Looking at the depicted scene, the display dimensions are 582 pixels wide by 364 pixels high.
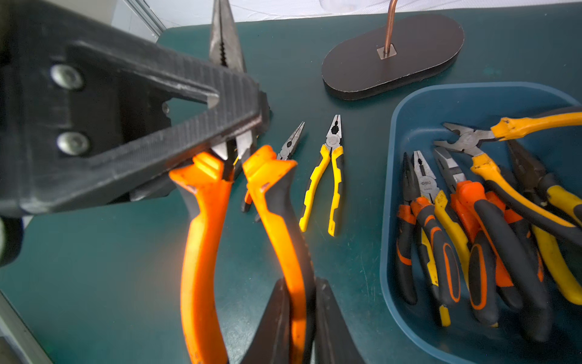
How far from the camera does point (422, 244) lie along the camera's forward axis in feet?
0.71

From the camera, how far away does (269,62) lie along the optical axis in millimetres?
462

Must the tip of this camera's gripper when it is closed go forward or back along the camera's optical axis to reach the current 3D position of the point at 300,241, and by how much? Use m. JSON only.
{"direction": "back", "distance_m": 0.019}

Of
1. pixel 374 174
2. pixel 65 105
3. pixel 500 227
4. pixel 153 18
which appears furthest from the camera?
pixel 153 18

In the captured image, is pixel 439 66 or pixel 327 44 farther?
pixel 327 44

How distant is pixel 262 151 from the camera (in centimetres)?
7.4

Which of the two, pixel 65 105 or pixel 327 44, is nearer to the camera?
pixel 65 105

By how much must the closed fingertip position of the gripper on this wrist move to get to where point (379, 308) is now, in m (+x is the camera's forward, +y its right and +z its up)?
(0.132, 0.087, -0.085)

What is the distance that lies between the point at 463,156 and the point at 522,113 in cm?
7.2

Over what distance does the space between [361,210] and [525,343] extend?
6.90 inches

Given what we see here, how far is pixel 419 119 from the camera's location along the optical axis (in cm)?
26.6

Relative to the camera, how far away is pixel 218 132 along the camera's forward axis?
7.5 centimetres

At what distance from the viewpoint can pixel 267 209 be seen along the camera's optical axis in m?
0.07

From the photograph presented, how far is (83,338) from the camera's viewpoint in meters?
0.32

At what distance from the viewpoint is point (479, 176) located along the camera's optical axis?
235 mm

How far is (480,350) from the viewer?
17.4 cm

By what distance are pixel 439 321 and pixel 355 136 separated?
0.23 meters

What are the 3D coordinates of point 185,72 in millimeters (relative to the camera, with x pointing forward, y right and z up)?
(74, -40, 35)

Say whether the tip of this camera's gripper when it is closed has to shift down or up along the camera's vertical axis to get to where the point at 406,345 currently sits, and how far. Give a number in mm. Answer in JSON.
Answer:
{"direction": "down", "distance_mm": 108}

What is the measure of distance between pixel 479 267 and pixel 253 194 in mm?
224

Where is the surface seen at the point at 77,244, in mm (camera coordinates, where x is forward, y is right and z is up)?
(399, -431, -123)

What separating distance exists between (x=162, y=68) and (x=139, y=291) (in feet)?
1.24

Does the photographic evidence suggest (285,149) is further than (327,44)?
No

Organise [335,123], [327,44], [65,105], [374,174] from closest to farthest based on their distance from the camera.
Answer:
[65,105] < [374,174] < [335,123] < [327,44]

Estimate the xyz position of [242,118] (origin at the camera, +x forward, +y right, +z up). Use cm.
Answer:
(7.6, -2.0, 2.1)

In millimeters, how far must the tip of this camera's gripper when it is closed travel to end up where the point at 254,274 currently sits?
208

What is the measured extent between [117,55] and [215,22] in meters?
0.04
